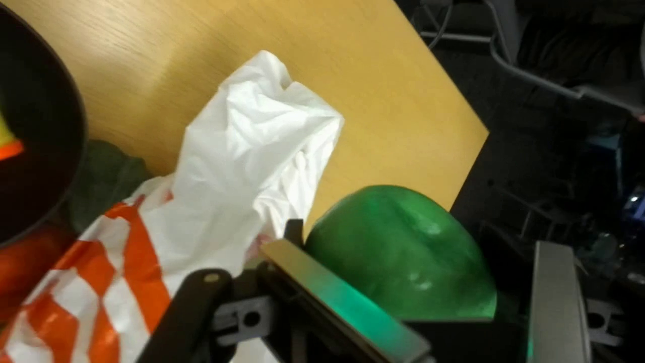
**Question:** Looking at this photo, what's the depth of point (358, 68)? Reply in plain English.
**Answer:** Point (358, 68) appears at a camera distance of 19.0 inches.

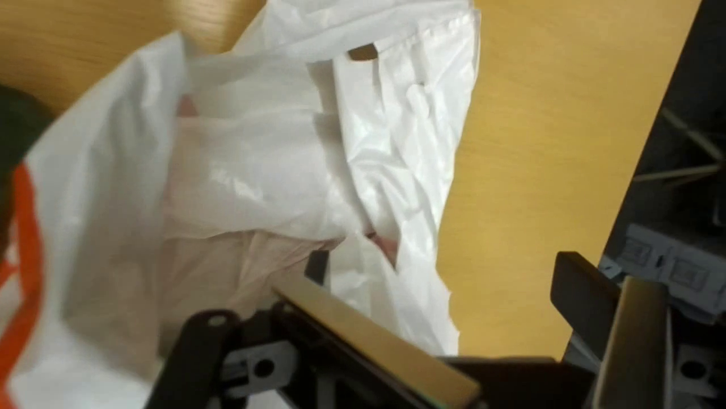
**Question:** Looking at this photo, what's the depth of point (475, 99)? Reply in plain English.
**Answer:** Point (475, 99) appears at a camera distance of 14.7 inches.

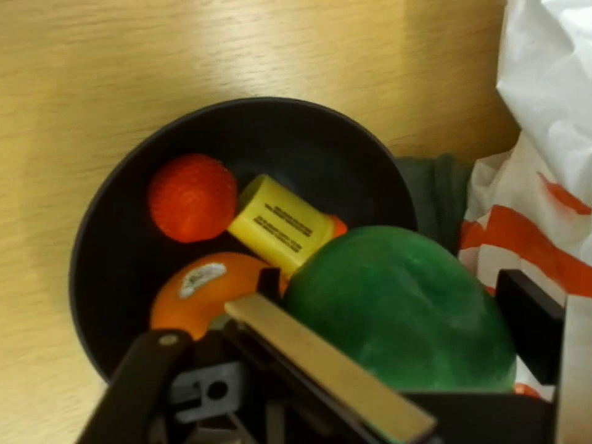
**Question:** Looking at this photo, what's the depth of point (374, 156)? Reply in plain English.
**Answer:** Point (374, 156) appears at a camera distance of 8.7 inches.

